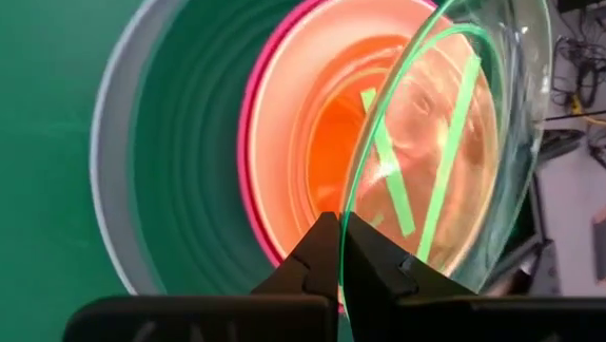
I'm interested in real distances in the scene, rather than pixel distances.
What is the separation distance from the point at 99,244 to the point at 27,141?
56 mm

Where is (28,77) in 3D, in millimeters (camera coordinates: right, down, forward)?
(-122, -41, 150)

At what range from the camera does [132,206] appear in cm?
15.3

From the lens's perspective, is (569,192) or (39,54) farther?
(569,192)

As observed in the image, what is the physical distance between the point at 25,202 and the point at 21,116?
1.50 inches

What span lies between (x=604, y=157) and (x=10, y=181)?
304.8cm

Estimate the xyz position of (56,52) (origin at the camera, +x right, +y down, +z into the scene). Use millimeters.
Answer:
(-113, -54, 154)

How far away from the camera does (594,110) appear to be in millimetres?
2222

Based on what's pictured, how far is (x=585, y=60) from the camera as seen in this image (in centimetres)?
213.3

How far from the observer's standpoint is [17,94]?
14.9 cm

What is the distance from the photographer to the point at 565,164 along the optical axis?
6.878 ft

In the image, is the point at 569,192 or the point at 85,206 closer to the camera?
the point at 85,206

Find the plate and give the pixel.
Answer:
[460,113]

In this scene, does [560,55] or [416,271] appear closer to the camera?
[416,271]

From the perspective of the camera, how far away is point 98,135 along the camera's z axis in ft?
0.50

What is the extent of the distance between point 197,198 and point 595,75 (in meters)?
2.90

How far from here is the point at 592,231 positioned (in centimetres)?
230.7

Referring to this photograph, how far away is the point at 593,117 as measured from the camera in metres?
2.22
